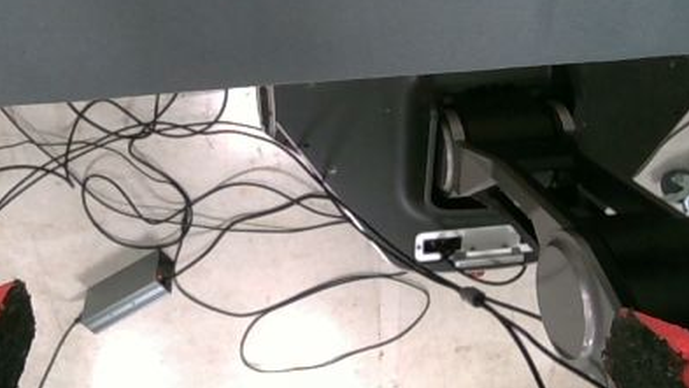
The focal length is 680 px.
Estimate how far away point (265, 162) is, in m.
1.30
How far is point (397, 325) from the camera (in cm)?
156.5
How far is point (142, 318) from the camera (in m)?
1.52
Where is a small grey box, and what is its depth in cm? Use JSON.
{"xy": [139, 281], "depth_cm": 138.8}
